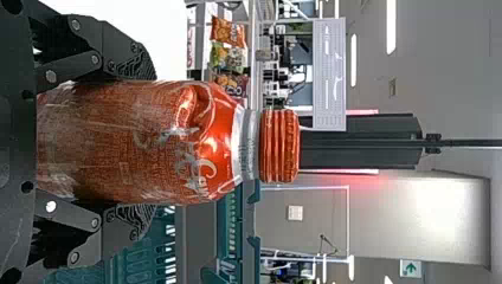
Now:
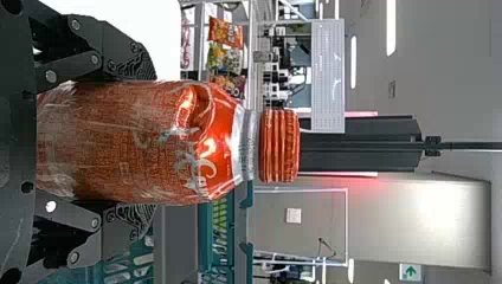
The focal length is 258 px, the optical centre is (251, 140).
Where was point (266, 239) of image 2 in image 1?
[269, 237]
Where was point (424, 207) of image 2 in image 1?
[424, 204]
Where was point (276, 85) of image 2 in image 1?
[276, 84]
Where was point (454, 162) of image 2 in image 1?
[453, 160]
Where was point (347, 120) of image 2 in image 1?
[348, 118]
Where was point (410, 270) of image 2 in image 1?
[410, 266]
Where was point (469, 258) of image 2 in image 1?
[469, 254]
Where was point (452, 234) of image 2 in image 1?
[452, 231]
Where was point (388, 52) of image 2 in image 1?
[388, 51]
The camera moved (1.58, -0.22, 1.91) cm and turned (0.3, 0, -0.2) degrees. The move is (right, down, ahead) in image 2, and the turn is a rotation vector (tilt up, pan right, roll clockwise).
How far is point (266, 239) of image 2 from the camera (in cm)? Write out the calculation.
Same point in image 1: (269, 237)
Lens distortion: small
Corrected for the turn = (269, 237) rotated by (-0.3, 0, 0.2) degrees = (269, 239)
Disparity in x = 269 - 266 = 3 px, too small to triangulate
Depth ≈ 227.7 cm
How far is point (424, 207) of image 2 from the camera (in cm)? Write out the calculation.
Same point in image 1: (424, 204)
Lens distortion: small
Corrected for the turn = (424, 204) rotated by (-0.3, 0, 0.2) degrees = (424, 206)
Disparity in y = 206 - 207 = -1 px, too small to triangulate
Depth ≈ 208.1 cm
